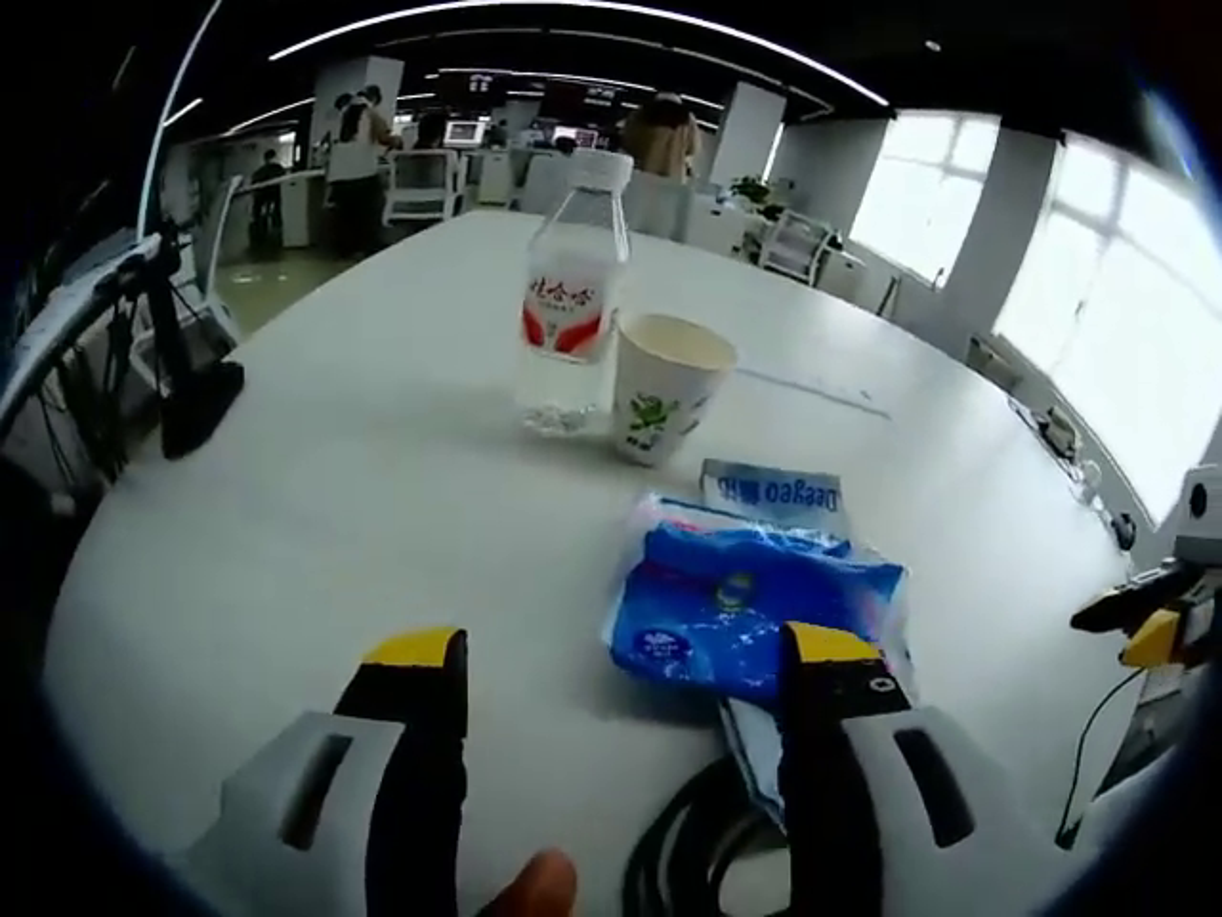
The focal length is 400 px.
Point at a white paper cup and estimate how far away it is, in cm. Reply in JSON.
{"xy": [673, 363], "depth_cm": 20.3}
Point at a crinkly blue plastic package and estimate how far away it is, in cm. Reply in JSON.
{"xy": [715, 581], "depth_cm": 15.7}
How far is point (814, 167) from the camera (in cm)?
399.4
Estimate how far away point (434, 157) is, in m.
1.807
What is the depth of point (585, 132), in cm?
239.9
